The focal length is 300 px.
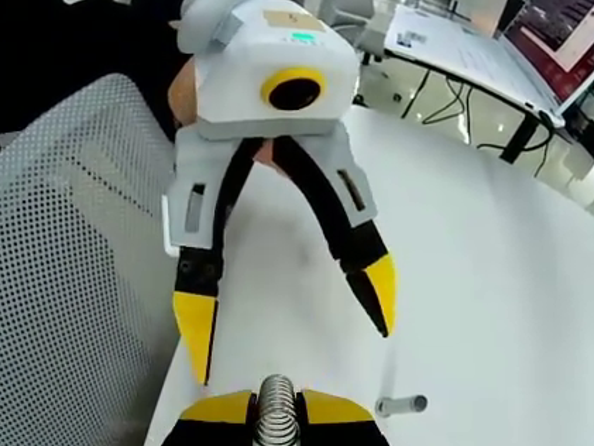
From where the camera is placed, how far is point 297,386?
201 millimetres

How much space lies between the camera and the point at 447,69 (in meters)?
0.30

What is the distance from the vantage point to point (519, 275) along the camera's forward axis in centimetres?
29.4

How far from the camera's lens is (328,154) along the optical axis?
0.16 m

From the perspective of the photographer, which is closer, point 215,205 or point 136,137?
point 215,205

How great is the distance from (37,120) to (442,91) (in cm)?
285.2

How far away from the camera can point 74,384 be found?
142 millimetres

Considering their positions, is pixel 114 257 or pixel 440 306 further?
pixel 440 306

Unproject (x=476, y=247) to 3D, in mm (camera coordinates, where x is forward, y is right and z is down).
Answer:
(308, 212, 22)

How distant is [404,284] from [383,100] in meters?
2.08

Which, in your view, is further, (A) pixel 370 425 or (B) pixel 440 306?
(B) pixel 440 306

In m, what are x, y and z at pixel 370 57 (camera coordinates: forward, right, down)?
(2.000, 0.582, -1.281)

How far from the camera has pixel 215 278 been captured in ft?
0.46

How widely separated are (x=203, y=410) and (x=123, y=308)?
15.8cm

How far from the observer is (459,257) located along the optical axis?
0.29 meters

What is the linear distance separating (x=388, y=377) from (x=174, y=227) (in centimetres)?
19.7

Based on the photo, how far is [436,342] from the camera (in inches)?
9.22

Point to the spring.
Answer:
(278,412)
